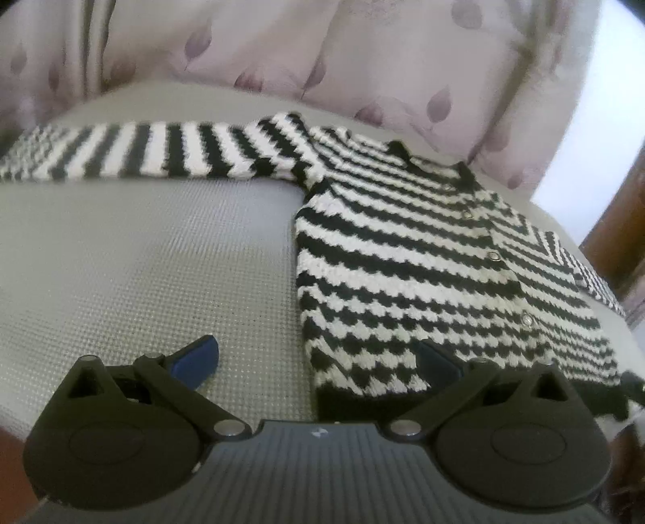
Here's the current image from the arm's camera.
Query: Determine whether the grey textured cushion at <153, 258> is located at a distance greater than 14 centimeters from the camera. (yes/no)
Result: Yes
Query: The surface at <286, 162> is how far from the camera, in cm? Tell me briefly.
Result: About 31.2 centimeters.
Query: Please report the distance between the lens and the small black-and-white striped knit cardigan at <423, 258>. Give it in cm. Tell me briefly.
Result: The camera is 27.4 centimeters from the small black-and-white striped knit cardigan at <423, 258>.
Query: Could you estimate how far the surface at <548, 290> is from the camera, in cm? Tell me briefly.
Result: Its depth is about 33.4 centimeters.
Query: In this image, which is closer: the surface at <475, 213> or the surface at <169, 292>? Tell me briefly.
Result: The surface at <169, 292>, I think.
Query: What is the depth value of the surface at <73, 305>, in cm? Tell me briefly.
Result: I'd say 13.7 centimeters.
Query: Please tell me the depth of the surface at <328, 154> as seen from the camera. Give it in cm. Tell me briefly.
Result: Around 37.4 centimeters.
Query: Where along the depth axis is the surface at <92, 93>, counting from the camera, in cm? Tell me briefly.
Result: 40.5 centimeters from the camera.
